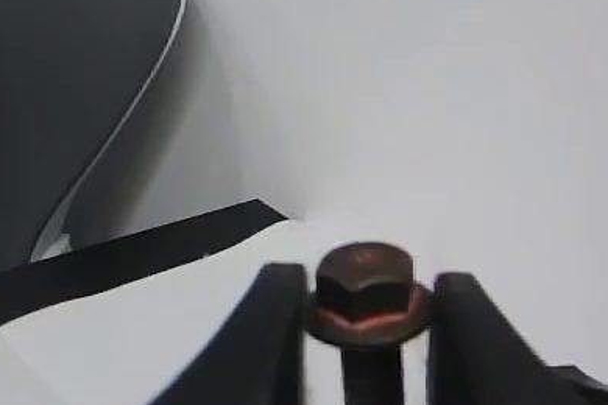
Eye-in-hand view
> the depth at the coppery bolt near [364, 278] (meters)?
About 0.107 m from the camera.
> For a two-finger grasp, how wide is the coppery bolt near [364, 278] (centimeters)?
Just about 1.4 cm.
